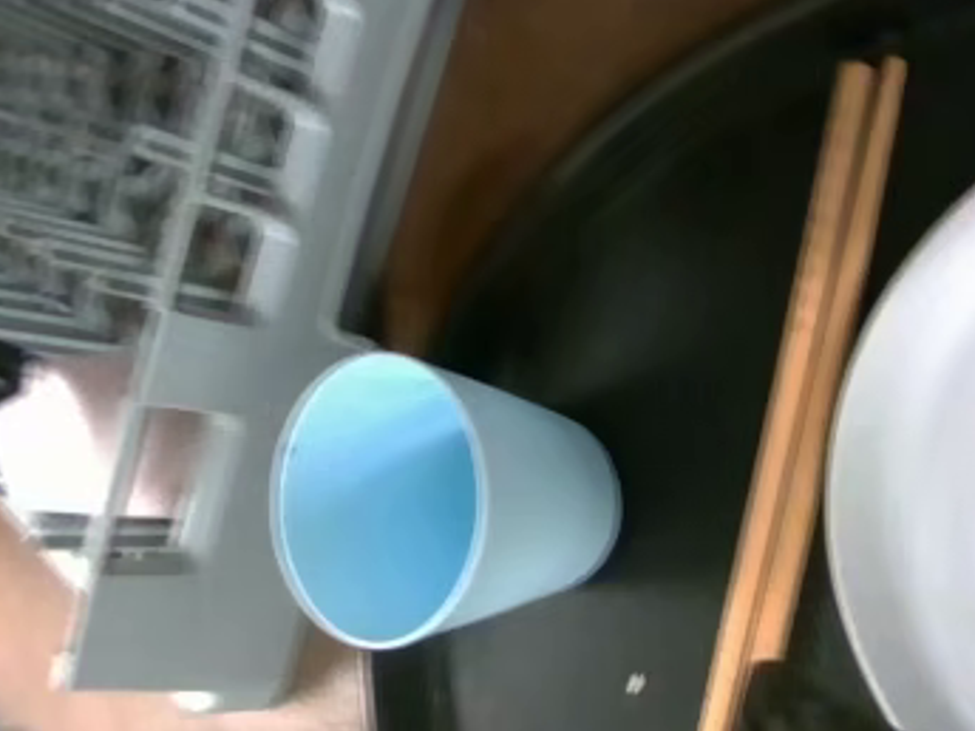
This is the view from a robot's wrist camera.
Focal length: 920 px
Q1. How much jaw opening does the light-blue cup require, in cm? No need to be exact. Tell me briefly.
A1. Around 9 centimeters, I'd say.

